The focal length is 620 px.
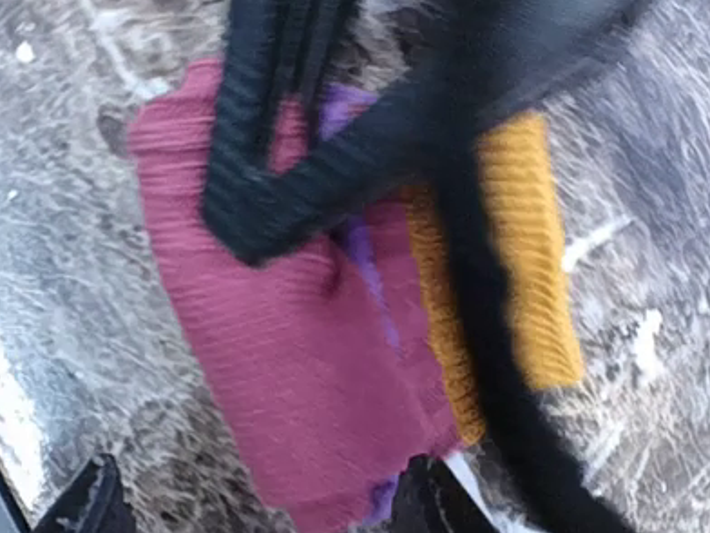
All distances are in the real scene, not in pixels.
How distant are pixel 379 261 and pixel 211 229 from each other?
0.125 feet

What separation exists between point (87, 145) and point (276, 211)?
0.055 meters

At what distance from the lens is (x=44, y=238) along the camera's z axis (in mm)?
123

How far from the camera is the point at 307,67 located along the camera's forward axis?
10.7cm

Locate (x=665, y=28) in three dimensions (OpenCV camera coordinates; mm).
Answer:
(110, -81, 188)

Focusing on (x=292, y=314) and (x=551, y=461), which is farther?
(x=551, y=461)

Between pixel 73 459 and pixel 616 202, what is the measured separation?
0.524 feet

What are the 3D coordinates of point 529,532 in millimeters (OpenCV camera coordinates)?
(50, 72, 156)

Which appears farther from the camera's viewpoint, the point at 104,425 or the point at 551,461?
the point at 551,461

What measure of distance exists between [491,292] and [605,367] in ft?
0.173

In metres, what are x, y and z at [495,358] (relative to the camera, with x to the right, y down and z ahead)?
(0.034, 0.022, 0.146)

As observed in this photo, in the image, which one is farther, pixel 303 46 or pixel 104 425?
pixel 104 425

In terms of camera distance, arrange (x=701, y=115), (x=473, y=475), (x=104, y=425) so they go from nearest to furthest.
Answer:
(x=104, y=425) < (x=473, y=475) < (x=701, y=115)

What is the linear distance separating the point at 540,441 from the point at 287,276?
0.303ft

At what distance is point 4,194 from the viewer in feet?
0.394

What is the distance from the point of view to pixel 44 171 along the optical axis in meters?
0.123

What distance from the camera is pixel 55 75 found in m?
0.125

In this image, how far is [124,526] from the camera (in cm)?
7.2

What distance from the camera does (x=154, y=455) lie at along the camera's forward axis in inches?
5.00

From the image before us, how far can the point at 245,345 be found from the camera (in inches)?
4.19

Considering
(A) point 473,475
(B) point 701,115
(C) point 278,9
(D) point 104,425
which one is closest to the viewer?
(C) point 278,9

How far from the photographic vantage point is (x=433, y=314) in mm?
138

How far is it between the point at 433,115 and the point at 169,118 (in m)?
0.057
